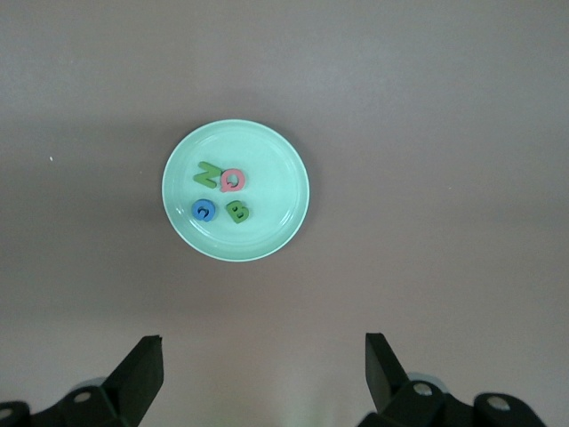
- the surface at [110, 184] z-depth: 47.6 cm.
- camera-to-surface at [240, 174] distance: 47.0 cm.
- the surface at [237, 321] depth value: 55.1 cm.
